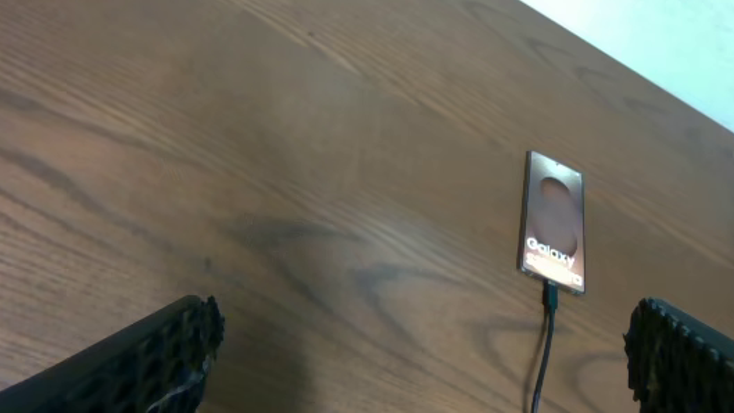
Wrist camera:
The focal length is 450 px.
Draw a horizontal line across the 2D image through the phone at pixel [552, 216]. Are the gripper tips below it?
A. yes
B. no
A. yes
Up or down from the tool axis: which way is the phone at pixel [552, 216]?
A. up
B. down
B. down
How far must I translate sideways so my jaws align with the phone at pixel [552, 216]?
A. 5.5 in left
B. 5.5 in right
B. 5.5 in right
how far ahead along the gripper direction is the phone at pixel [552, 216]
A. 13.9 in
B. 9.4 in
A. 13.9 in
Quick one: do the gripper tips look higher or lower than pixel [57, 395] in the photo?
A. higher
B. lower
A. higher
